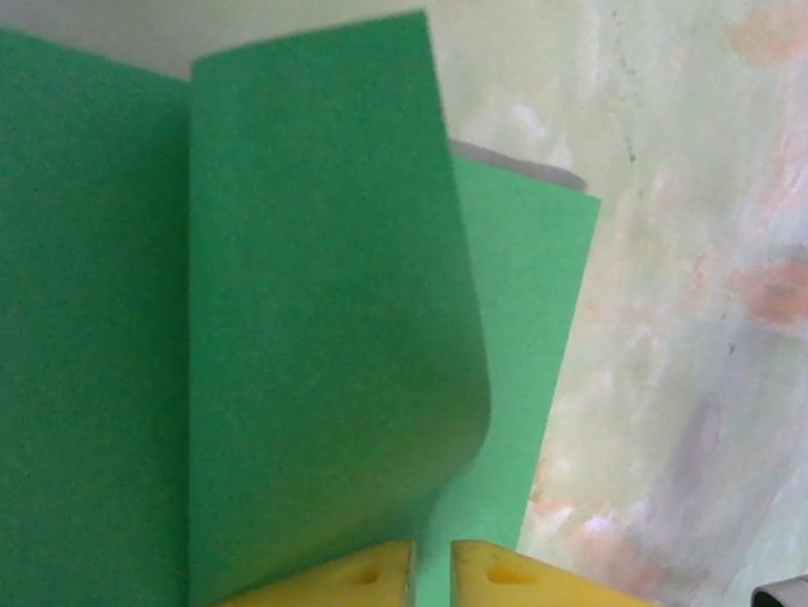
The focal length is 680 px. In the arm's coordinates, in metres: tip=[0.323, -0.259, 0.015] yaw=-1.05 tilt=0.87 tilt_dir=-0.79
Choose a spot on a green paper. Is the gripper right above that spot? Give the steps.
Green paper: at (341, 387)
Spot straight below the gripper: (425, 526)
Gap right in the image: about -0.019 m
Gap up in the image: about 0.028 m
Image right, in the arm's axes = (cos(yaw), sin(yaw)) = (cos(-1.05), sin(-1.05)) = (0.498, -0.867)
Image up, in the arm's axes = (-sin(yaw), cos(yaw)) = (0.867, 0.498)
Move = gap right * image right + gap up * image up = -0.019 * (0.498, -0.867) + 0.028 * (0.867, 0.498) = (0.015, 0.030) m
New position = tip + move = (0.323, -0.259) + (0.015, 0.030) = (0.338, -0.229) m
Distance to move = sqrt(0.015^2 + 0.030^2) = 0.034 m
Lined up (within 0.02 m)? 0.034 >= 0.02, so no
